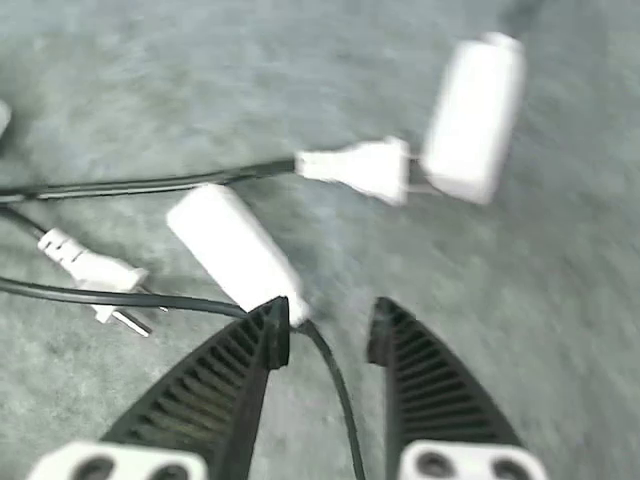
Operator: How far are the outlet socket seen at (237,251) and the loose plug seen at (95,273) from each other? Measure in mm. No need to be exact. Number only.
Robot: 58
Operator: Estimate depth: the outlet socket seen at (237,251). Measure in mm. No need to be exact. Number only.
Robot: 168
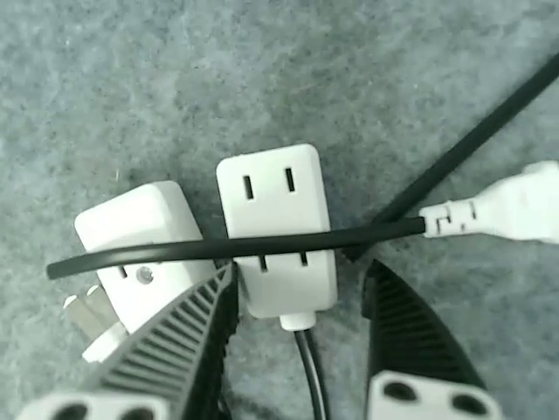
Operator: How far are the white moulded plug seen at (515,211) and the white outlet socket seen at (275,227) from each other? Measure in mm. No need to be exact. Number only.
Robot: 59
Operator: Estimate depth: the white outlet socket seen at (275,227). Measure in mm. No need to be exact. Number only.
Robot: 104
